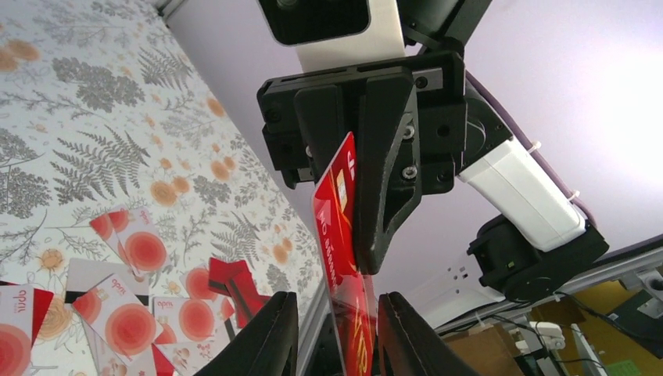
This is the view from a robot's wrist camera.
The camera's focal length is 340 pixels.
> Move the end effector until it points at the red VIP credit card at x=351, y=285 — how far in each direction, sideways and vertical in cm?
right 0.3, then up 0.3
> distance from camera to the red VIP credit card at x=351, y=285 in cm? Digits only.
9.9
